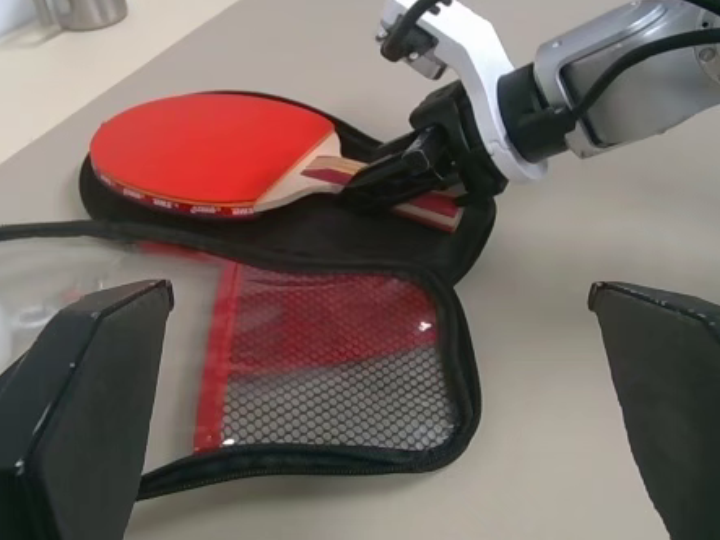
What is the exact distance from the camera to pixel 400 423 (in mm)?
274

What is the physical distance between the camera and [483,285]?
0.344m

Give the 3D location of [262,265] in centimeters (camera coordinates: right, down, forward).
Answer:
(-5.1, -0.2, 33.5)

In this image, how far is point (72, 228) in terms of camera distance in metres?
0.345

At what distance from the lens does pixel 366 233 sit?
36.7 centimetres

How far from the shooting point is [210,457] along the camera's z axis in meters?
0.248

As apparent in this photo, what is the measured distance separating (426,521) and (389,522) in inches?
0.57

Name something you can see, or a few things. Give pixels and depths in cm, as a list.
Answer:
- open case (281,342): 30.2 cm

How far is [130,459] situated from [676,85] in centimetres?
26.8

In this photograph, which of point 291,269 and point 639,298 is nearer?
point 639,298

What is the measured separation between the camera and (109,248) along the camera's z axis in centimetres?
36.4

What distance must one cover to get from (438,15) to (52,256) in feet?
0.818

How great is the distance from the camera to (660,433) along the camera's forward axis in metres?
0.085

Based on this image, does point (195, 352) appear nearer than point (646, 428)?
No

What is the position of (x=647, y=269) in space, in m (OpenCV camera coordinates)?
(0.152, 0.000, 0.344)

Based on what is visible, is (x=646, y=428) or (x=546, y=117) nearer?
(x=646, y=428)

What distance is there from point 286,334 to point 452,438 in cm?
9.0

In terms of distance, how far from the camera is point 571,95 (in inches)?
11.36
